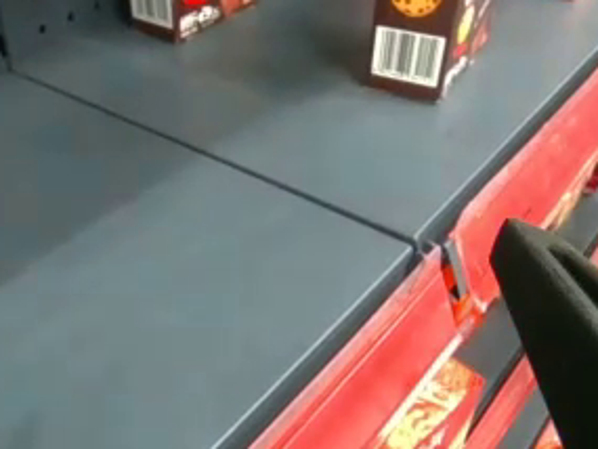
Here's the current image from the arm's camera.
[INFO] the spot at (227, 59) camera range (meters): 0.449
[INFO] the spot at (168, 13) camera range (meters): 0.458
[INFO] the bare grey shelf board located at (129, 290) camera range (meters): 0.275
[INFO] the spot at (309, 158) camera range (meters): 0.362
